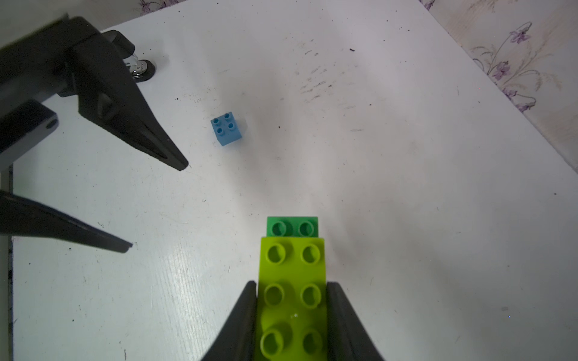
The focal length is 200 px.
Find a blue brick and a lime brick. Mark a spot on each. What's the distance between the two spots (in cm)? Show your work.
Blue brick: pixel (226, 128), depth: about 26.0 cm
Lime brick: pixel (293, 272), depth: about 8.0 cm
Difference in the image plane: about 12.6 cm
Depth difference = 26.0 - 8.0 = 18.0 cm
Total distance = sqrt(difference in the image plane^2 + depth difference^2) = sqrt(12.6^2 + 18.0^2) = 22.0 cm
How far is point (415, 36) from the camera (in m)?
0.312
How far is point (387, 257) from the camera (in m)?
0.227
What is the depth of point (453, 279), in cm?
21.9
